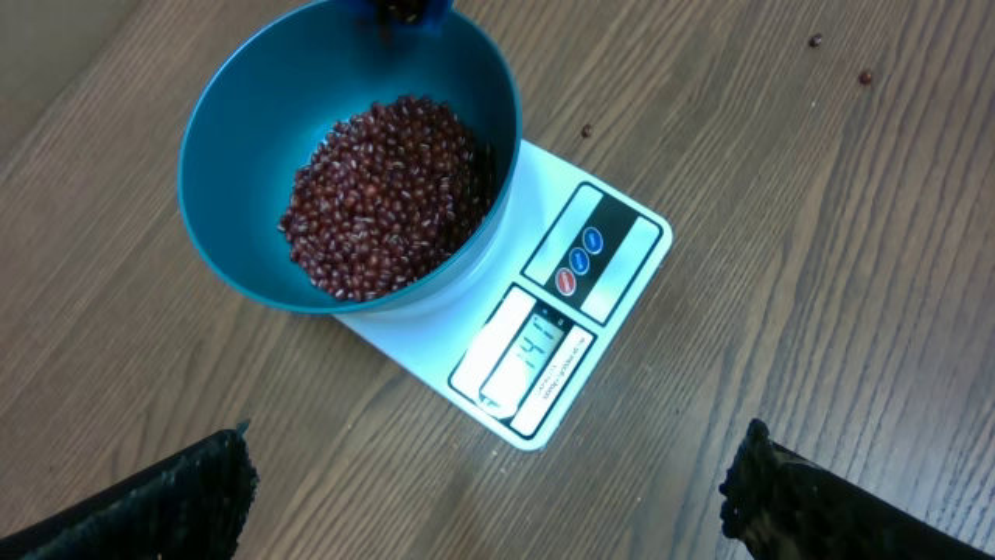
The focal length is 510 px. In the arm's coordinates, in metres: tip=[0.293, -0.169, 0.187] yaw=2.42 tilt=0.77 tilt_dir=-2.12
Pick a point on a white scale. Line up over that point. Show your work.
White scale: at (502, 339)
Spot straight below the gripper: (554, 447)
Error right in the image ≈ -0.026 m
Error up in the image ≈ 0.057 m
Image right, in the arm's axes = (cos(yaw), sin(yaw)) = (cos(2.42), sin(2.42)) = (-0.751, 0.661)
Image up, in the arm's axes = (-sin(yaw), cos(yaw)) = (-0.661, -0.751)
Move = error right × image right + error up × image up = -0.026 × (-0.751, 0.661) + 0.057 × (-0.661, -0.751) = (-0.018, -0.060) m
New position = tip + move = (0.293, -0.169) + (-0.018, -0.060) = (0.275, -0.229) m
Length of the move = √((-0.018)² + (-0.060)²) = 0.063 m
Lined up already (within 0.02 m)? 0.063 ≥ 0.02, so no
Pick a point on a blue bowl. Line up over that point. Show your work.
Blue bowl: at (305, 77)
Spot straight below the gripper: (554, 447)
Error right in the image ≈ -0.132 m
Error up in the image ≈ 0.197 m
Image right, in the arm's axes = (cos(yaw), sin(yaw)) = (cos(2.42), sin(2.42)) = (-0.751, 0.661)
Image up, in the arm's axes = (-sin(yaw), cos(yaw)) = (-0.661, -0.751)
Move = error right × image right + error up × image up = -0.132 × (-0.751, 0.661) + 0.197 × (-0.661, -0.751) = (-0.031, -0.235) m
New position = tip + move = (0.293, -0.169) + (-0.031, -0.235) = (0.262, -0.404) m
Length of the move = √((-0.031)² + (-0.235)²) = 0.237 m
Lined up already (within 0.02 m)? 0.237 ≥ 0.02, so no
